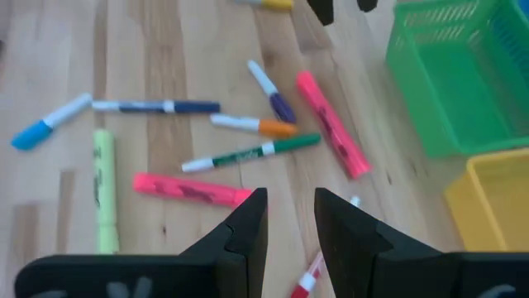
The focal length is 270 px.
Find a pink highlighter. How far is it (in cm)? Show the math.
Position in the image: (348, 151)
Endpoints: (299, 73), (362, 174)
Apparent size = sqrt((362 - 299)^2 + (174 - 73)^2) = 119 px
Real size: about 11.8 cm
Distance = focal length * real size / apparent size = 270 * 11.8 / 119 = 26.8 cm
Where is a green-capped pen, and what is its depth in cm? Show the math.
Position in the image: (270, 148)
Endpoints: (182, 168), (319, 137)
Apparent size = sqrt((319 - 182)^2 + (168 - 137)^2) = 140 px
Real size: about 13.6 cm
Distance = focal length * real size / apparent size = 270 * 13.6 / 140 = 26.2 cm
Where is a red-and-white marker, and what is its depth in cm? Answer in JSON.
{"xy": [307, 281], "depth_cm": 21.8}
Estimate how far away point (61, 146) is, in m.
0.275
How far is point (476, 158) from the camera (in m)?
0.198
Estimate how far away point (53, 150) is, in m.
0.274
